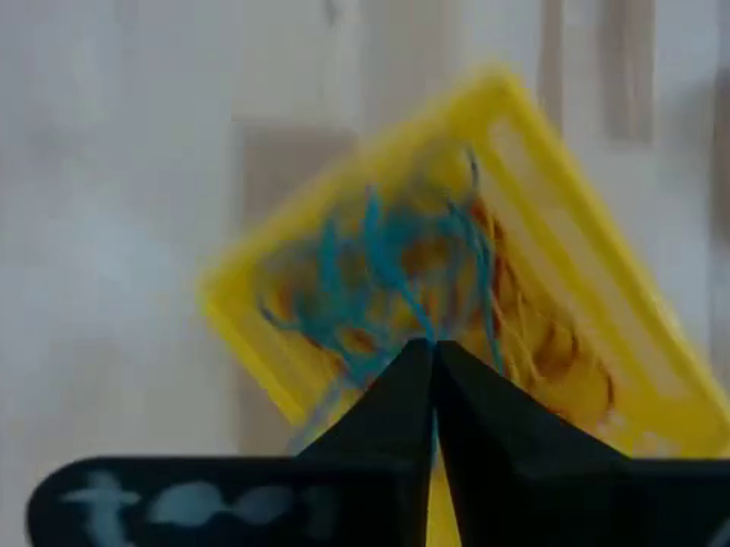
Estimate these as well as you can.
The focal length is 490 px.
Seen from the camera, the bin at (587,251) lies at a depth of 16.3 centimeters.
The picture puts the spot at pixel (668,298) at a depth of 21.3 centimeters.
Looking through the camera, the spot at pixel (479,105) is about 15.8 centimeters away.
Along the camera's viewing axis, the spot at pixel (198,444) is 19.3 centimeters out.
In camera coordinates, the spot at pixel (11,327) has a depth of 18.5 centimeters.
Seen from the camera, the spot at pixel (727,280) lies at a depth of 21.7 centimeters.
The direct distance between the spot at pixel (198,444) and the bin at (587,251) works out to 16.1 centimeters.
